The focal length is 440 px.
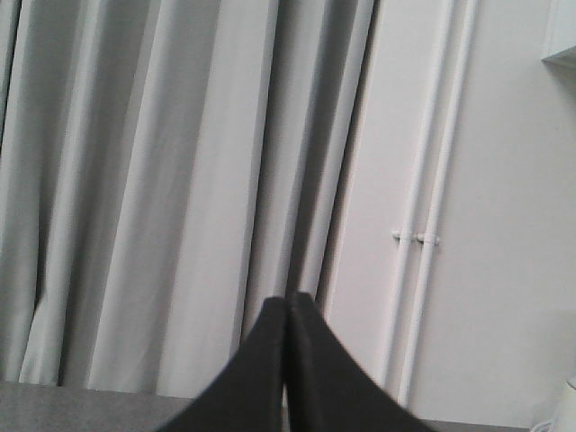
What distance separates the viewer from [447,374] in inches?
33.54

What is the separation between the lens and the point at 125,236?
73.5 centimetres

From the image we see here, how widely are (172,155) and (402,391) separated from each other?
0.602m

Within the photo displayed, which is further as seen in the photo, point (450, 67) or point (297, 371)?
point (450, 67)

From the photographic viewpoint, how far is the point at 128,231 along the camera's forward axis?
0.737m

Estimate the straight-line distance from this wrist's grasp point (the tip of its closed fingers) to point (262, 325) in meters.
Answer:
0.024

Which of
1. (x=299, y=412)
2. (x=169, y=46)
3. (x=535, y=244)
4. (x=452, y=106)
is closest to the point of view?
(x=299, y=412)

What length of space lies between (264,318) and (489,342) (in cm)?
88.9

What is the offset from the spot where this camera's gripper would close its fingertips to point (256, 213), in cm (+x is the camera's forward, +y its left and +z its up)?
(68.1, 6.5, 1.8)

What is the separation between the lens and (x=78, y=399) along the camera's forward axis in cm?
70.0

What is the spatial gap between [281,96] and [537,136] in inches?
19.44

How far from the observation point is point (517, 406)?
88.0 cm

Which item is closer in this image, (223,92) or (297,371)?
(297,371)

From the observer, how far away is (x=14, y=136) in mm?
699

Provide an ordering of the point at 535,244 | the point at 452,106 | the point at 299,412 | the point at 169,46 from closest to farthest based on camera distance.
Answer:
1. the point at 299,412
2. the point at 169,46
3. the point at 452,106
4. the point at 535,244

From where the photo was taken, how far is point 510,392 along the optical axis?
0.876m

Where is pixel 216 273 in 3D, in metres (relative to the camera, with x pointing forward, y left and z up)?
(0.777, 0.132, -0.118)

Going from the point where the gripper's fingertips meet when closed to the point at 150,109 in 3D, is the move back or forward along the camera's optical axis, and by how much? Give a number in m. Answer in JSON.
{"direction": "forward", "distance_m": 0.616}

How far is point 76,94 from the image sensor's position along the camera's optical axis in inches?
28.68

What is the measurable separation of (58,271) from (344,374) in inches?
29.91

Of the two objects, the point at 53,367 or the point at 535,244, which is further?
the point at 535,244

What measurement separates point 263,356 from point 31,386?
798 mm

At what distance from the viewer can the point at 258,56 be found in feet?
2.510

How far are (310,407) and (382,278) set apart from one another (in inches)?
30.66

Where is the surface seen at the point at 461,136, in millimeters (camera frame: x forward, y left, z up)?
(820, -314, 129)

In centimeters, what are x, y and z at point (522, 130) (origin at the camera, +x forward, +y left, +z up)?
(84.0, -43.6, 14.4)

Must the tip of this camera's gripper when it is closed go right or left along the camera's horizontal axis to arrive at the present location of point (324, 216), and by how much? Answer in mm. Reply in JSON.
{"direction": "right", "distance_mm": 61}
